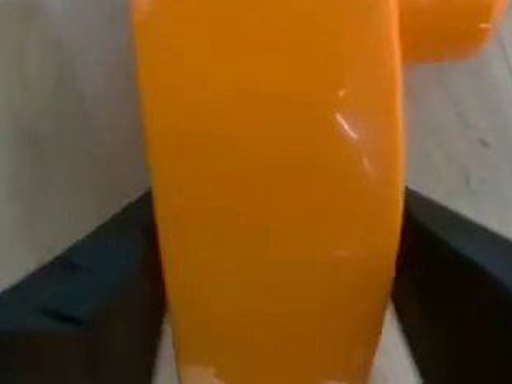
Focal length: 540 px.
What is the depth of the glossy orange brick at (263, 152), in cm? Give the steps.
Physical size: about 3.7 cm
Edge pixels: (150, 165), (404, 136)
Size in pixels = sqrt((404 - 150)^2 + (165 - 136)^2) = 256 px
Depth = focal length * physical size / size in pixels = 540 * 3.7 / 256 = 7.8 cm
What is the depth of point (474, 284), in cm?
7.5
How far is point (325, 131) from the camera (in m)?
0.078
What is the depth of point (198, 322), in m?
0.084
